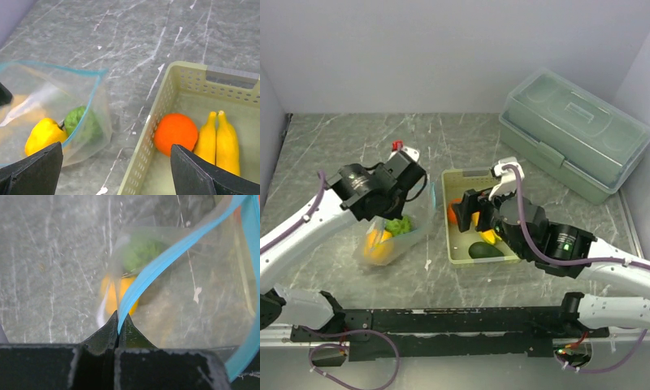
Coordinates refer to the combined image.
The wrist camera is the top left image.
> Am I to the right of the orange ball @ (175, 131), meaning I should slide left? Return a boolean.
False
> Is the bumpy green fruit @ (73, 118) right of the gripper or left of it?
My answer: left.
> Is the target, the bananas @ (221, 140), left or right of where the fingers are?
From what I can see, right.
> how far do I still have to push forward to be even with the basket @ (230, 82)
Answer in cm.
Still 22.4 cm.
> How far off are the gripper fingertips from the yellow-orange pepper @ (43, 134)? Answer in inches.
approx 12.0 in
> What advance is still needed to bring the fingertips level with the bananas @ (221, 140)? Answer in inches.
The bananas @ (221, 140) is 5.0 in ahead.
